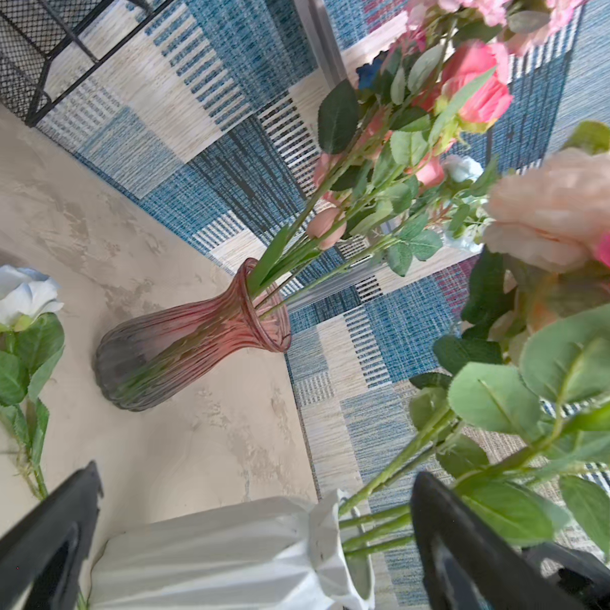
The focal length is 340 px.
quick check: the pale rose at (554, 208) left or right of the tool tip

right

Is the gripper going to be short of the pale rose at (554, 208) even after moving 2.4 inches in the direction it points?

yes

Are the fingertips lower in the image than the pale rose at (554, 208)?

yes

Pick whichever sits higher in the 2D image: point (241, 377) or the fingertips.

point (241, 377)

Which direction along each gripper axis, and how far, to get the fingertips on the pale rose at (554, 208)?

right 5.1 inches / up 2.1 inches / forward 3.2 inches

